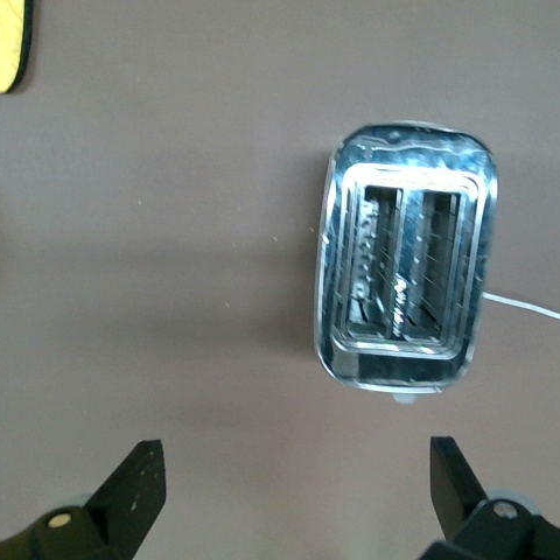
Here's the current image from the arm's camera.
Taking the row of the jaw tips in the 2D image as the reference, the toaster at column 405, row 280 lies above it.
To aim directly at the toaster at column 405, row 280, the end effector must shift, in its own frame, up.
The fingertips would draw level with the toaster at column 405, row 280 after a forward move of 25.4 cm.
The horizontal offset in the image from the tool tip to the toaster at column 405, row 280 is 8.5 cm to the right.
